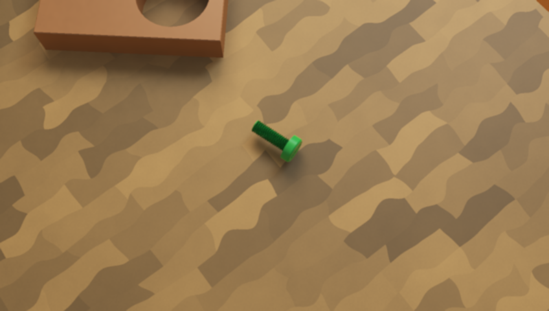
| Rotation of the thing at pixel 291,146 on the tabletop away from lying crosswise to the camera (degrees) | 34 |
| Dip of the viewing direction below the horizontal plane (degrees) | 71 |
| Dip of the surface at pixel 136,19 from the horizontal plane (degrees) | 0 |
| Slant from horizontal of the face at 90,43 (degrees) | 90 |
